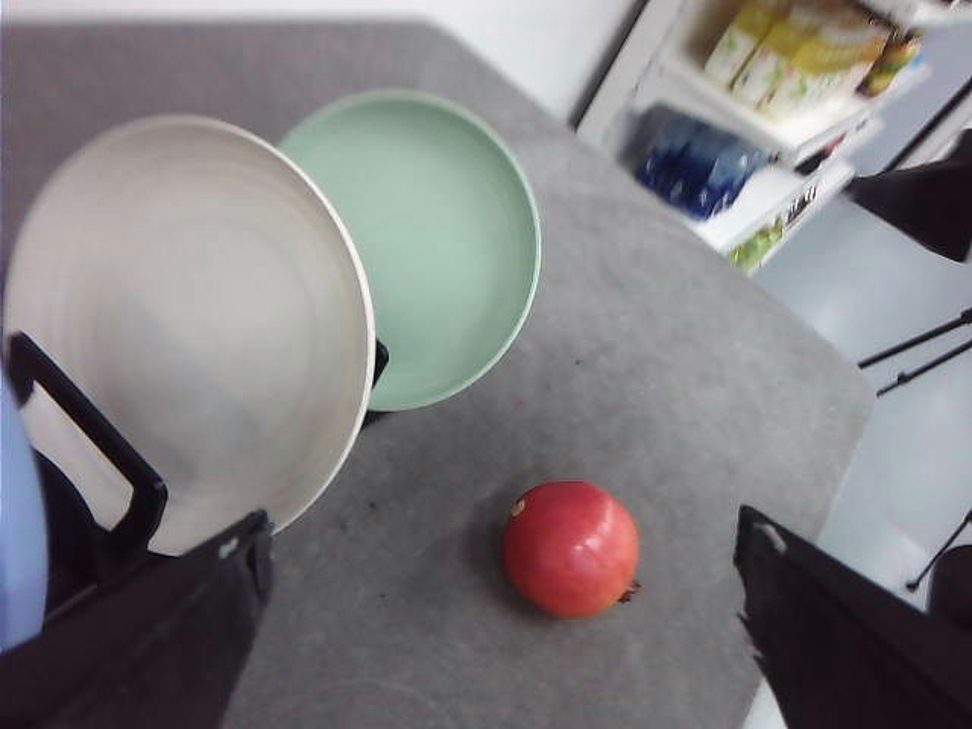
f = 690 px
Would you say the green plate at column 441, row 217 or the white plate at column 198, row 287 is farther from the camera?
The green plate
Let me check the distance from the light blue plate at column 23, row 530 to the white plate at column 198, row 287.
About 18.6 cm
